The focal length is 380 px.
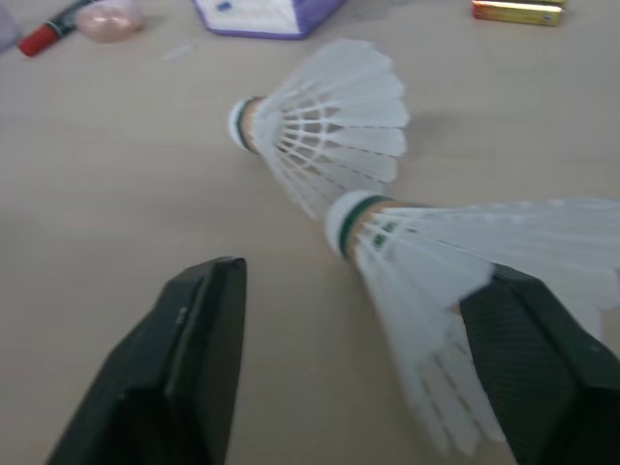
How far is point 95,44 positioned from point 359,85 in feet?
0.986

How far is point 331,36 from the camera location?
249mm

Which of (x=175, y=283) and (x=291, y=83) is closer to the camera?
(x=175, y=283)

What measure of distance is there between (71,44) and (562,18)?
1.294 feet

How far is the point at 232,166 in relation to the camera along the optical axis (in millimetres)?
180

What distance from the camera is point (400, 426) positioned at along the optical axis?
85mm

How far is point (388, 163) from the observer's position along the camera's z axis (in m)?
0.154

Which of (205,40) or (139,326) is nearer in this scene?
(139,326)

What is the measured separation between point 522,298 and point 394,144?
10.0 centimetres

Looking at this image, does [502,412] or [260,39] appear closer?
[502,412]

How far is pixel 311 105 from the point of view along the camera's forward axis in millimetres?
162

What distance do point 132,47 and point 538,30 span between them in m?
0.297

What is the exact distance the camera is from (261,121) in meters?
0.164

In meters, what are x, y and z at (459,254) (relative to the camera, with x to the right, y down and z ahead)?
(0.035, 0.005, 0.089)

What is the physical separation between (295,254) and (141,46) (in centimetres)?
27.3

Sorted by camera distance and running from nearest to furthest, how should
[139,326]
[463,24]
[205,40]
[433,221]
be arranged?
1. [139,326]
2. [433,221]
3. [463,24]
4. [205,40]

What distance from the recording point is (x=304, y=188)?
0.156 meters

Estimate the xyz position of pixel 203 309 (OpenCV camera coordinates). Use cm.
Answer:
(-1.9, 1.3, 6.7)

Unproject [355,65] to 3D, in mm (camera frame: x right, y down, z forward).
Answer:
(19, -71, 159)

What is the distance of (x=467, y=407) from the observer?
0.275ft

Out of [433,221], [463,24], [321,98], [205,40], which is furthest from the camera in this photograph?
[205,40]

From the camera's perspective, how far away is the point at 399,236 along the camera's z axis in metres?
0.103
